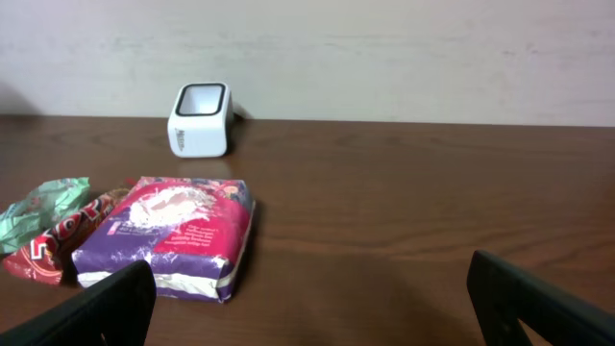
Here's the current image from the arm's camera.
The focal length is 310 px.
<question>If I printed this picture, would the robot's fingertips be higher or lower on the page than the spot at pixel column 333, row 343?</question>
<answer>higher</answer>
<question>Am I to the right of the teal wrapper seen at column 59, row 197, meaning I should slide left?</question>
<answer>yes</answer>
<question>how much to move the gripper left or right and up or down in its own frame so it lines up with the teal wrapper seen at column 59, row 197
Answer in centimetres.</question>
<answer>28.2 centimetres left, 10.2 centimetres down</answer>
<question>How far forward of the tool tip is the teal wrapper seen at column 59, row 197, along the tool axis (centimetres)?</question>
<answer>23.4 centimetres</answer>
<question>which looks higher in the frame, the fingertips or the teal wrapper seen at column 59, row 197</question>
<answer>the teal wrapper seen at column 59, row 197</answer>
